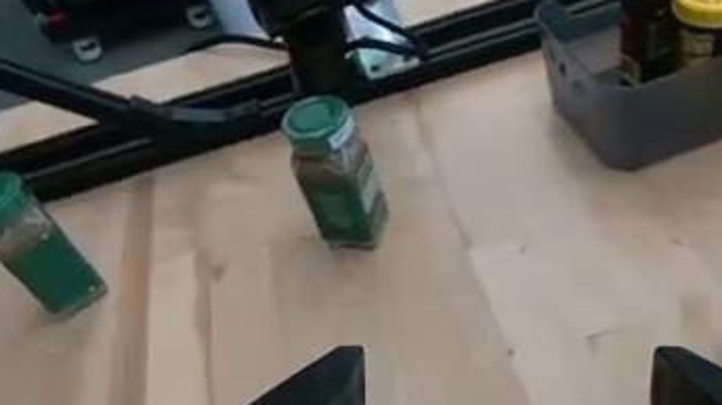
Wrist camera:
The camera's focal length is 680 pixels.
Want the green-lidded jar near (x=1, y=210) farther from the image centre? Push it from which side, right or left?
right

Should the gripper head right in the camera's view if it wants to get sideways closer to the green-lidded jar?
no

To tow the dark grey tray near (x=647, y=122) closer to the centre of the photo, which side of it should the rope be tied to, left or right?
left

